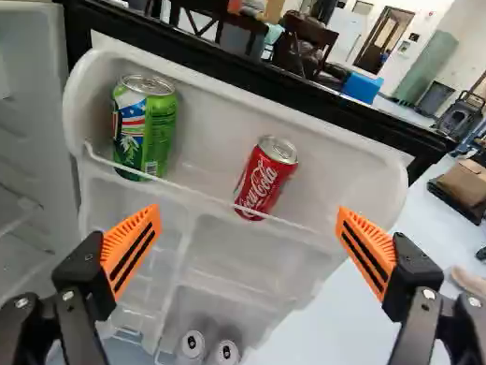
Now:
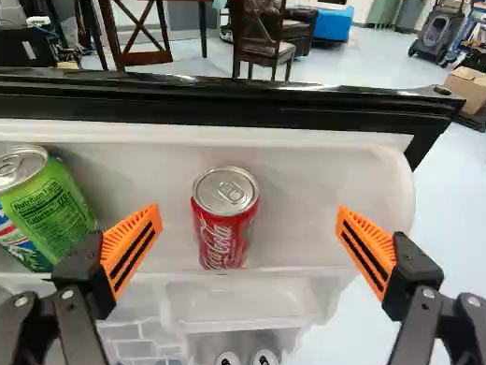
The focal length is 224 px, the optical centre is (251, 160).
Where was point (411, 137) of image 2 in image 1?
[413, 158]
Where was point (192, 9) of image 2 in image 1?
[243, 37]
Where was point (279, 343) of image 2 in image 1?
[244, 339]
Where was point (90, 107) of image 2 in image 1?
[215, 67]
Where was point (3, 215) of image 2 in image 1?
[143, 110]
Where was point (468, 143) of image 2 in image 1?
[462, 230]
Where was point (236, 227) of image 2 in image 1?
[279, 177]
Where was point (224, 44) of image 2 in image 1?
hidden
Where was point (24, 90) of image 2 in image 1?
[182, 42]
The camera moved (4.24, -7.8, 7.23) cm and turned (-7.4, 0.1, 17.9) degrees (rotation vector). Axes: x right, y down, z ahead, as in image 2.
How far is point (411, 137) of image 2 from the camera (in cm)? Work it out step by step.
Match in image 1: (413, 158)
Lens distortion: small
Corrected for the turn = (413, 158) rotated by (7.4, -0.1, -17.9) degrees = (403, 78)
Parallax in y = 78 - 137 = -59 px
Pixels from centre = 78 - 160 = -82 px
Depth = (focal length * move down - pixels from centre * move ahead) / parallax = (224 * (-7.8) - (-82) * 7.23) / (-59) = (-1747.2 - (-592.86)) / (-59) = -1154.34 / (-59) = 19.6 cm
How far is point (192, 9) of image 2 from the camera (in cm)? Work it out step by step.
Match in image 1: (243, 37)
Lens distortion: small
Corrected for the turn = (243, 37) rotated by (7.4, -0.1, -17.9) degrees = (197, 6)
Parallax in x = 197 - 192 = 5 px, too small to triangulate
Estimated depth ≈ 318.7 cm
